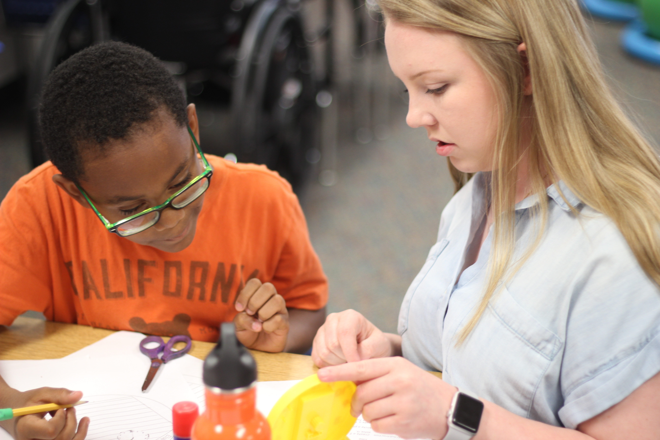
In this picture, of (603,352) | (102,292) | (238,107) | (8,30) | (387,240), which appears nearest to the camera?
(603,352)

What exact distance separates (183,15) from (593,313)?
6.51 feet

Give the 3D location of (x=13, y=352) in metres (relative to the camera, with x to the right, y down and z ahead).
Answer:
(-0.52, 0.22, 0.95)

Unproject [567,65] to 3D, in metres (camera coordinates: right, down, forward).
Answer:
(0.31, -0.20, 0.77)

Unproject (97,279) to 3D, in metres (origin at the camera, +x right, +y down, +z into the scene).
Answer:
(-0.42, 0.11, 1.04)

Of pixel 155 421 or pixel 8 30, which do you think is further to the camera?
pixel 8 30

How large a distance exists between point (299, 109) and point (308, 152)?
35cm

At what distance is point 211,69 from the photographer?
246cm

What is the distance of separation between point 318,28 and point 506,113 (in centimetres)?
319

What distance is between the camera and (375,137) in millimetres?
3510

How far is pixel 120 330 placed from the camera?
1000mm

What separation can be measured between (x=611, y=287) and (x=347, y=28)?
4.24 meters

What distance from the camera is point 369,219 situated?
2750 mm

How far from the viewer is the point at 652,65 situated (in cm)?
420

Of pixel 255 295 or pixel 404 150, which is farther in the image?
pixel 404 150

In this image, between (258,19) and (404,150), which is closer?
(258,19)

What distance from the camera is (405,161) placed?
3.29 meters

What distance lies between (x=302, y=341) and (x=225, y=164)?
1.21 feet

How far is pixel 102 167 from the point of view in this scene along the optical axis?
83cm

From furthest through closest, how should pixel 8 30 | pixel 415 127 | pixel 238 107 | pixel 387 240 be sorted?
pixel 8 30 > pixel 387 240 > pixel 238 107 > pixel 415 127

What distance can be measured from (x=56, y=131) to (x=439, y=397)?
0.64 metres

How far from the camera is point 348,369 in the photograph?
0.65 metres

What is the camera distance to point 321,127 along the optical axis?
10.4 feet
